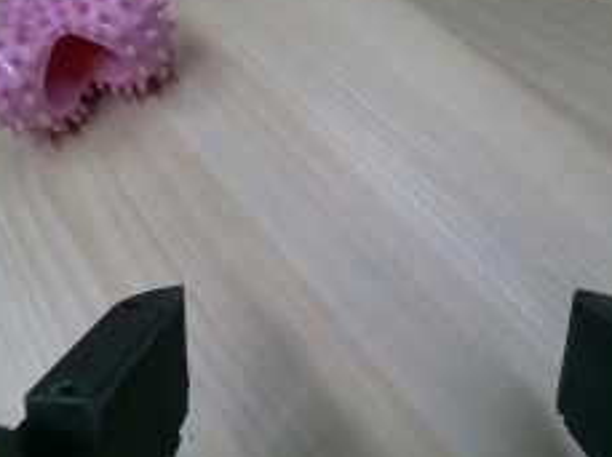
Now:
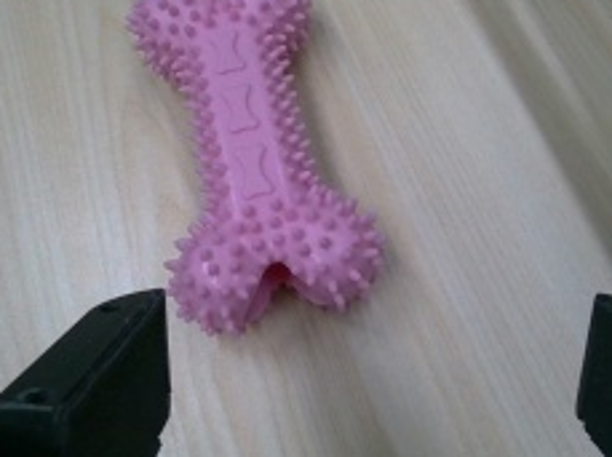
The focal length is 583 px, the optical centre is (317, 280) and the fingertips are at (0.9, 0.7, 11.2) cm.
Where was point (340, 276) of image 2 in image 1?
[138, 40]
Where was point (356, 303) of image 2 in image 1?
[167, 84]
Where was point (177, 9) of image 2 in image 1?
out of view
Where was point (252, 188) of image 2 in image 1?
out of view
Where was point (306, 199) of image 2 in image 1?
out of view
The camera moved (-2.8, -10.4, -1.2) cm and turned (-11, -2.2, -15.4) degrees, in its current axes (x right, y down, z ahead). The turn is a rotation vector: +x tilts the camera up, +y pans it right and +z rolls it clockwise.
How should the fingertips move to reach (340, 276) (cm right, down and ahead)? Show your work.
Same point in image 1: (138, 40)
Lens distortion: small
Corrected for the turn = (138, 40) rotated by (11, 2.2, 15.4) degrees = (236, -142)
Parallax in y = -142 - 276 = -418 px
Pixels from centre = -142 - 280 = -422 px
Depth = (focal length · move down - pixels from centre · move ahead) / parallax = (583 · (-10.4) - (-422) · (-1.2)) / (-418) = (-6063.2 - 506.4) / (-418) = -6569.6 / (-418) = 15.7 cm
Right of the camera = (x - centre x) · depth / focal length = (340 - 317) · 15.7 / 583 = 0.6 cm
Down from the camera = (y - centre y) · depth / focal length = (276 - 280) · 15.7 / 583 = -0.1 cm
From the fingertips = (right, down, depth) - fingertips = (0.6, -0.1, 15.7) - (0.9, 0.7, 11.2) = (-0.3, -0.8, 4.5) cm
Between the fingers? no
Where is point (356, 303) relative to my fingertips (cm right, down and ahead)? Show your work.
Same point in image 1: (167, 84)
Lens distortion: small
Corrected for the turn = (167, 84) rotated by (11, 2.2, 15.4) degrees = (255, -82)
Parallax in y = -82 - 303 = -385 px
Pixels from centre = -82 - 280 = -362 px
Depth = (focal length · move down - pixels from centre · move ahead) / parallax = (583 · (-10.4) - (-362) · (-1.2)) / (-385) = (-6063.2 - 434.4) / (-385) = -6497.6 / (-385) = 16.9 cm
Right of the camera = (x - centre x) · depth / focal length = (356 - 317) · 16.9 / 583 = 1.1 cm
Down from the camera = (y - centre y) · depth / focal length = (303 - 280) · 16.9 / 583 = 0.7 cm
From the fingertips = (right, down, depth) - fingertips = (1.1, 0.7, 16.9) - (0.9, 0.7, 11.2) = (0.2, 0.0, 5.7) cm
Between the fingers? no
